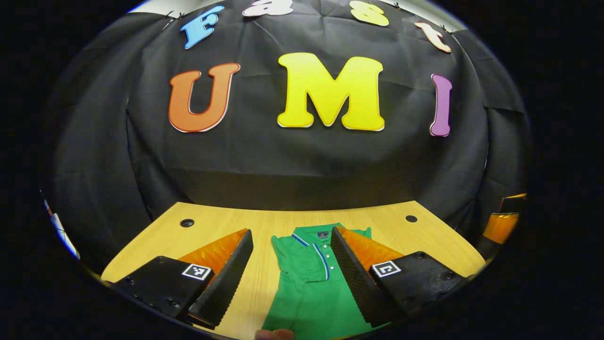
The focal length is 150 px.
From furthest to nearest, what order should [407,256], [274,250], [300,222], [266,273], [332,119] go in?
[300,222], [332,119], [274,250], [266,273], [407,256]

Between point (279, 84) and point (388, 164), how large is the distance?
0.45 meters

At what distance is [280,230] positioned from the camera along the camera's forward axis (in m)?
0.43

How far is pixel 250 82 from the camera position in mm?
356

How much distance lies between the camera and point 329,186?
0.46 metres

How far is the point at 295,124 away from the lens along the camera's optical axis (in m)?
0.40

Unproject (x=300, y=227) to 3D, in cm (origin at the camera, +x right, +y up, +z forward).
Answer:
(-0.2, -19.1, 43.7)

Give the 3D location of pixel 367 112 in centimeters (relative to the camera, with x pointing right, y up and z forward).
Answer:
(19.8, 20.4, 38.7)

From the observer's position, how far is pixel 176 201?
464mm

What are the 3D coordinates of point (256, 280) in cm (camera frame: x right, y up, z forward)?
(-9.9, -27.2, 24.4)

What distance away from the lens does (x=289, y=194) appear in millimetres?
465

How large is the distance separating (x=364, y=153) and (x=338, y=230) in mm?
366

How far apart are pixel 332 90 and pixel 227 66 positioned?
0.35 metres

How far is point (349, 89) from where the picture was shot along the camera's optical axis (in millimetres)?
365

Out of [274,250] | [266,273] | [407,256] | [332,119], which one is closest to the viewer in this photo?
[407,256]

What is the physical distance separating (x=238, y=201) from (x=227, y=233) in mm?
128

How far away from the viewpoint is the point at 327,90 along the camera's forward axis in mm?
367

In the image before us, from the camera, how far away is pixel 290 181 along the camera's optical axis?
448 millimetres

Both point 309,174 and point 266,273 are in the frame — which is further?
point 309,174

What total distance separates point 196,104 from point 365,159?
1.956 ft

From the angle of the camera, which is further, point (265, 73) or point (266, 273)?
point (265, 73)

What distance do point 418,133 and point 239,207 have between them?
0.70 meters
